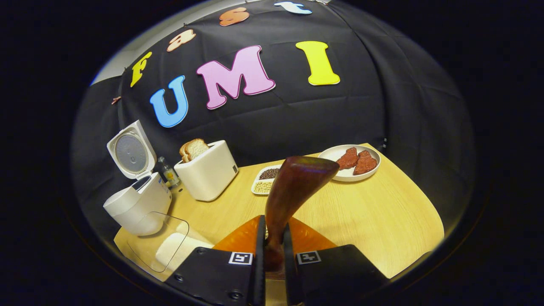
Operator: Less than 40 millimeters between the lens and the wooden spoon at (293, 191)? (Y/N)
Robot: N
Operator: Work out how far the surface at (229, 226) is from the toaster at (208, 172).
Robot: 203 millimeters
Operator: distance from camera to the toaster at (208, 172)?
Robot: 393 millimeters
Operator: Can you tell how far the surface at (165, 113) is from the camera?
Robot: 608 millimeters
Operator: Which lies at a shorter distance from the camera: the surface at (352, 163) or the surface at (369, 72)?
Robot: the surface at (352, 163)
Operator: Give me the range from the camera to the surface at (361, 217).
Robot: 202 millimeters
